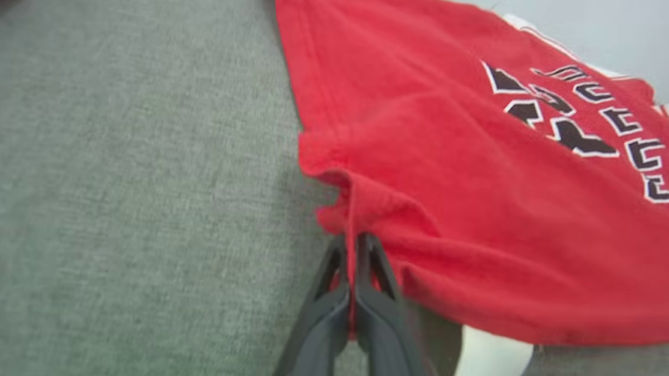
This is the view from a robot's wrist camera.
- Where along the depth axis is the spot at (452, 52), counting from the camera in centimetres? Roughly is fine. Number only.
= 23
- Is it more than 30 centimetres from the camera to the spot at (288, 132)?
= no
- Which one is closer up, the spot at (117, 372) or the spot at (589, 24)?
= spot at (117, 372)
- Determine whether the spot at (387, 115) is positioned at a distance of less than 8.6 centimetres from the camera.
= no
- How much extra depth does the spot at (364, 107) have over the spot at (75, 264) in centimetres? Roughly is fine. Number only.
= 6
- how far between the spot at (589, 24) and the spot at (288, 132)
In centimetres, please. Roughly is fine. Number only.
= 62
